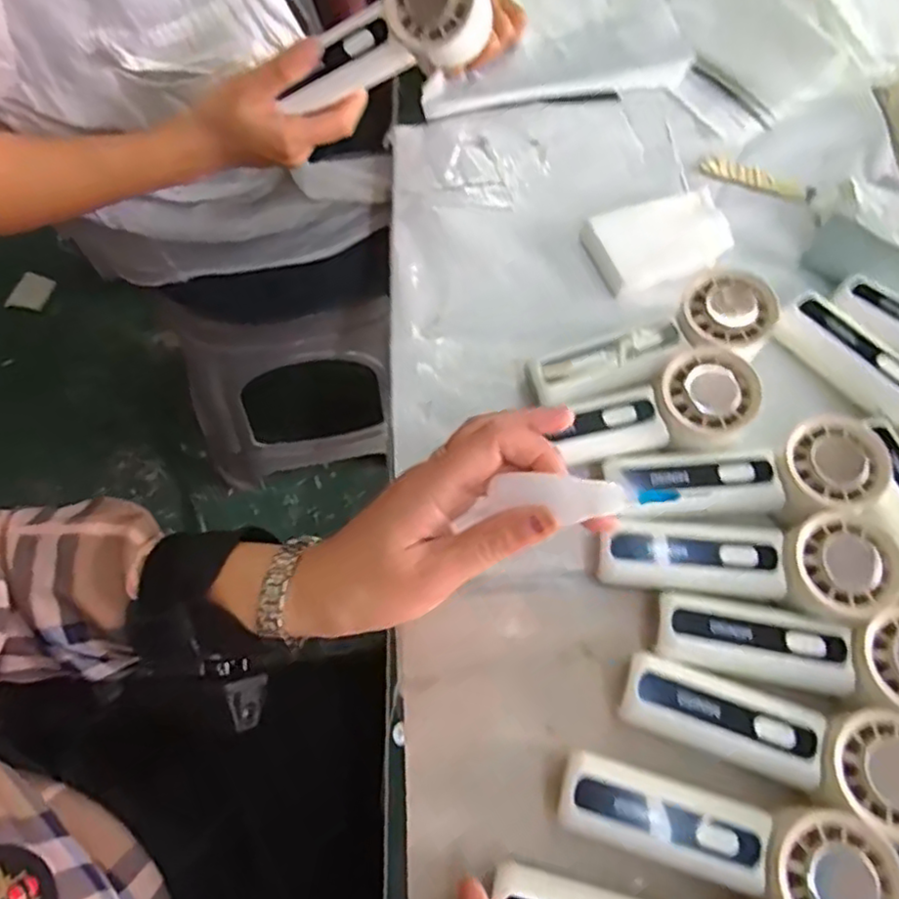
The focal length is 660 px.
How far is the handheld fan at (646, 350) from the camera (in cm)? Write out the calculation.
Edge pixels: (527, 365), (779, 303)
Real size ≈ 16.6 cm
Apparent size = √((779 − 527)² + (365 − 303)²) = 260 px
Depth = focal length × real size / apparent size = 660 × 16.6 / 260 = 42.1 cm
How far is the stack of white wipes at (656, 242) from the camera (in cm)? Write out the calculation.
Edge pixels: (593, 263), (726, 218)
Real size ≈ 10.1 cm
Apparent size = √((726 − 593)² + (263 − 218)²) = 140 px
Depth = focal length × real size / apparent size = 660 × 10.1 / 140 = 47.6 cm
